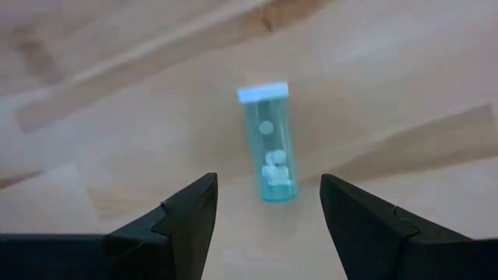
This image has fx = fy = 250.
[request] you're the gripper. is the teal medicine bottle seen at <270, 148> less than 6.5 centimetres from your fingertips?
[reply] Yes
